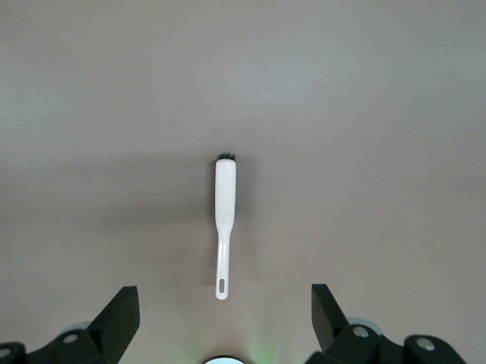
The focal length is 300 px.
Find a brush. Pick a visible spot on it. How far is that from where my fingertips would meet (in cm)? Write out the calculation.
Where the fingertips would meet: at (225, 290), depth ≈ 16.4 cm
Brush: at (225, 220), depth ≈ 58.1 cm
Ahead = object depth − fingertip depth = 58.1 − 16.4 = 41.7 cm
Right of the fingertips ≈ -2.8 cm
Down from the fingertips ≈ 1.4 cm
Distance = √(ahead² + right² + down²) = √(41.7² + (-2.8)² + 1.4²) = 41.8 cm
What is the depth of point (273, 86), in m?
0.572
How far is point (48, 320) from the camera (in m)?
0.664
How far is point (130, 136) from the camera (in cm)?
58.3
